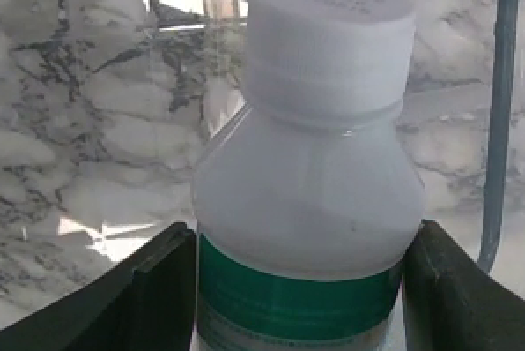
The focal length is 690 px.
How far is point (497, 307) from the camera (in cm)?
9.5
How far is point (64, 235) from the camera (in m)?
0.218
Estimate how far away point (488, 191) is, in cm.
30.3
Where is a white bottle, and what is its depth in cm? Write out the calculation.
Location: (309, 193)
Edge pixels: (198, 220), (416, 229)
Span in the image = √((416 - 198)² + (229 - 220)²) = 218 px
Real span ≈ 4.0 cm
Distance = focal length × real span / span in the image = 690 × 4.0 / 218 = 12.7 cm
